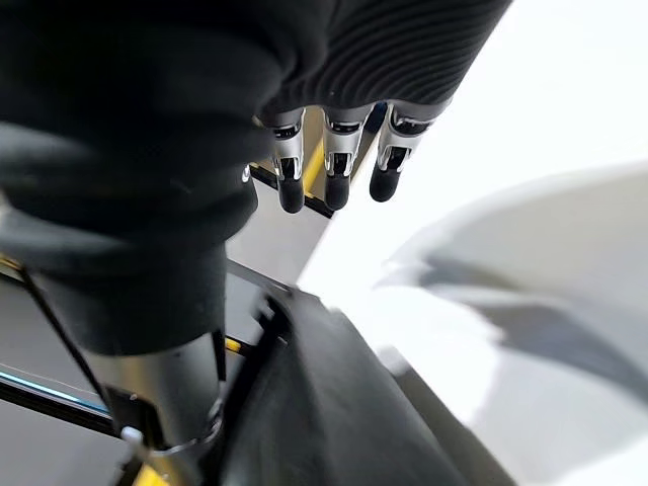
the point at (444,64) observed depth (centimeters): 6
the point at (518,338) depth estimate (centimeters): 10
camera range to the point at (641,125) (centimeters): 9
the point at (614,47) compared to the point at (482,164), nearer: point at (614,47)
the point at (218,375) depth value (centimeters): 7
